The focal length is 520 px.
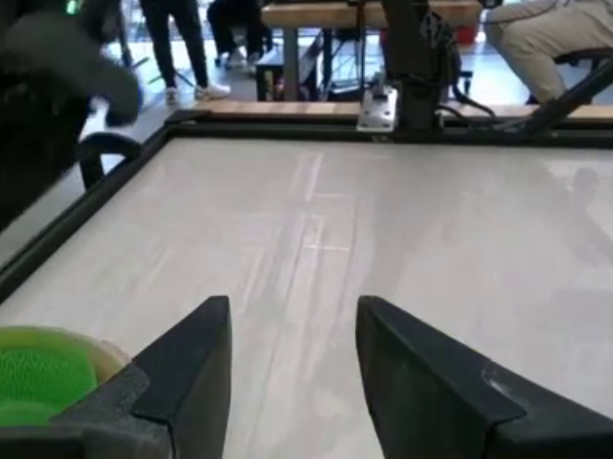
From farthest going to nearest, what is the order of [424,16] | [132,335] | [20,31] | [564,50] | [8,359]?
[564,50] → [424,16] → [132,335] → [8,359] → [20,31]

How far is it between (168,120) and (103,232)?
30.7 cm

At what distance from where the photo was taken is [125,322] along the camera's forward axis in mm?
417

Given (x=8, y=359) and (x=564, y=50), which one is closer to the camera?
(x=8, y=359)

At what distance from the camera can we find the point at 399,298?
17.64 inches

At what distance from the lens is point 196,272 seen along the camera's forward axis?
0.477 meters

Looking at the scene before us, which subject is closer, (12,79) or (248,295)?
(12,79)

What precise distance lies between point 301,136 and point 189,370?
0.707 metres

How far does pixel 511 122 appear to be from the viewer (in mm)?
749

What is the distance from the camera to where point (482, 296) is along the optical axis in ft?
1.473

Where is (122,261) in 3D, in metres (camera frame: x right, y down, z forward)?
(-0.181, 0.031, 0.491)

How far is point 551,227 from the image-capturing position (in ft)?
1.781

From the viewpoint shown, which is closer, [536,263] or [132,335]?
[132,335]

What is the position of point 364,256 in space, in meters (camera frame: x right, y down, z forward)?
(0.053, 0.026, 0.501)

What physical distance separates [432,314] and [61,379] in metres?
0.286

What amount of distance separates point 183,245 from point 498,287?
0.966 feet

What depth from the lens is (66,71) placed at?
0.212 meters

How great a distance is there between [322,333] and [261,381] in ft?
0.221

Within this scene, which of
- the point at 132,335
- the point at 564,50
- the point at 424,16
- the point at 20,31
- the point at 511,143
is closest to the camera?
the point at 20,31

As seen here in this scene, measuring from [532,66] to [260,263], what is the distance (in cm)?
192.6

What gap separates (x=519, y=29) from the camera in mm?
2038

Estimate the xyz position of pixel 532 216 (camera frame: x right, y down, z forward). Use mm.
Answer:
(230, -13, 562)

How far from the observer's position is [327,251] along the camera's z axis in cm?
50.9
